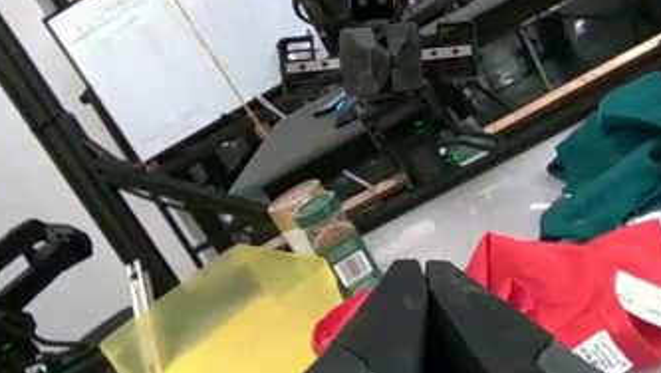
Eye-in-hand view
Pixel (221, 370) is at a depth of 26 inches.
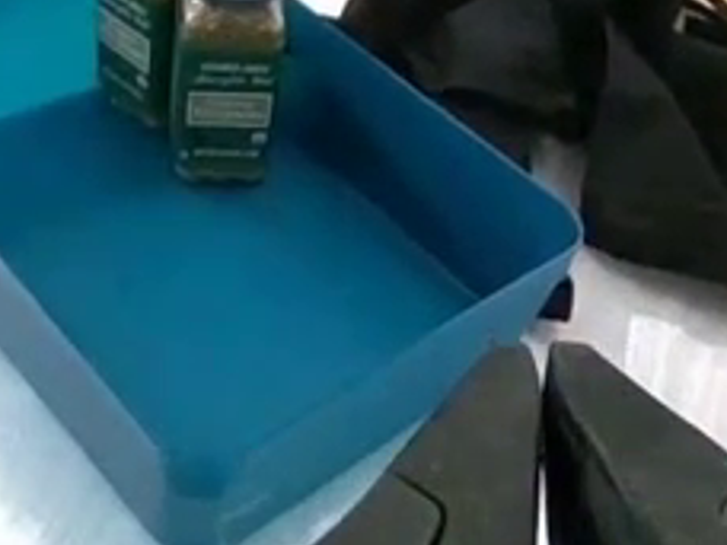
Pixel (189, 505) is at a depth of 12 inches.
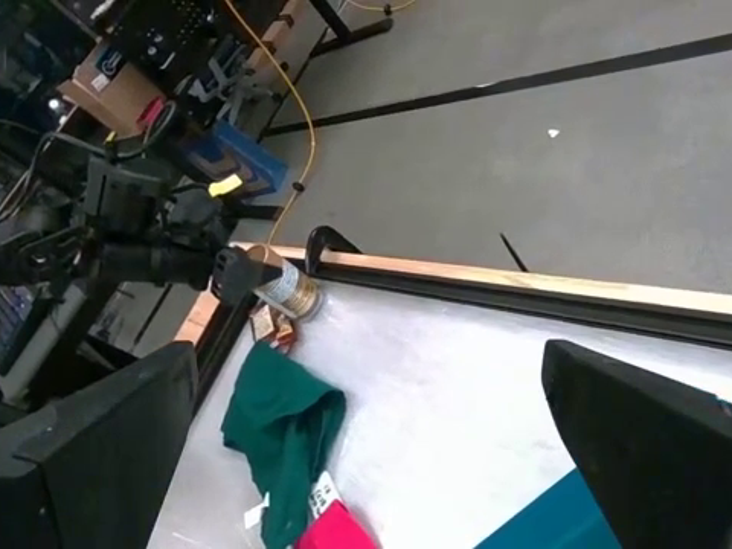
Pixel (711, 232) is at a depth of 54 inches.
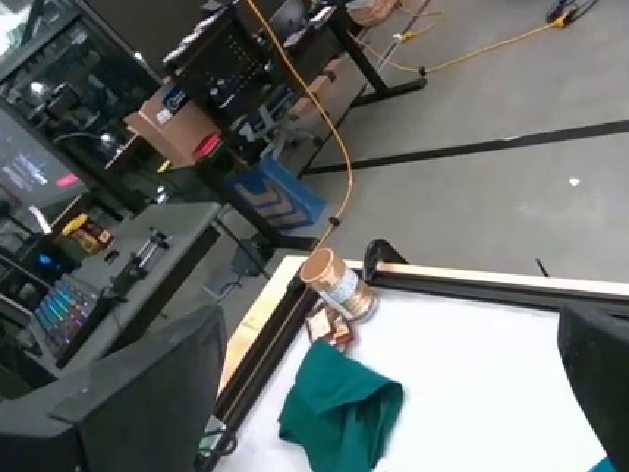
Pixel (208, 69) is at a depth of 93 inches.
